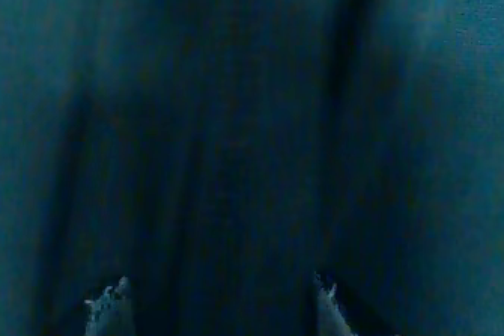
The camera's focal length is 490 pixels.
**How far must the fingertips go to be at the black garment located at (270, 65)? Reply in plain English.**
Around 50 mm to the black garment.

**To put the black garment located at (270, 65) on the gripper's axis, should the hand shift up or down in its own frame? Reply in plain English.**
Move up.

